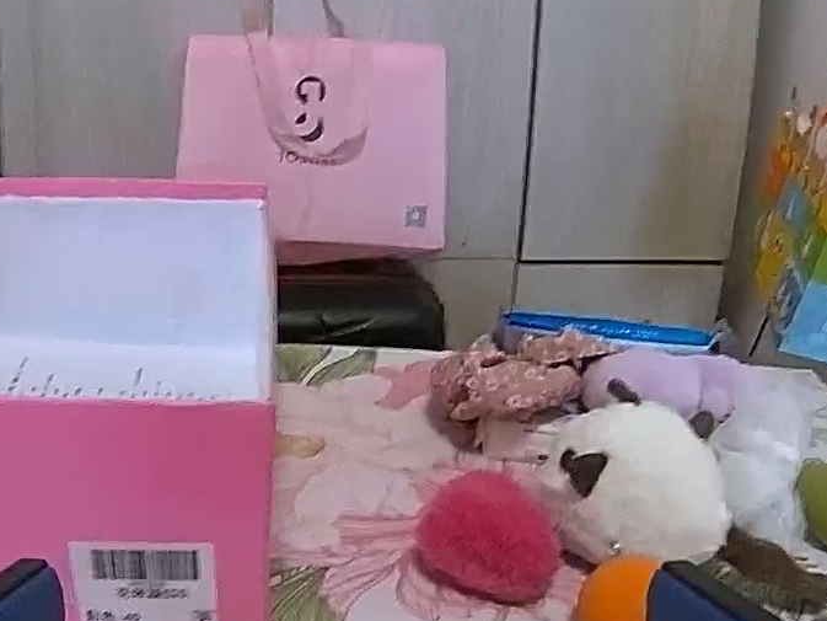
Suppose the wrist-camera picture is spun 180 degrees. Of the orange sponge or the white plush, which ends up closer to the image's bottom?
the white plush
Held up as a printed transparency and seen from its reverse side, which side of the orange sponge would the pink pompom be on, right or left?
right
If you stood facing the lens, would the white plush be on your right compared to the pink pompom?
no
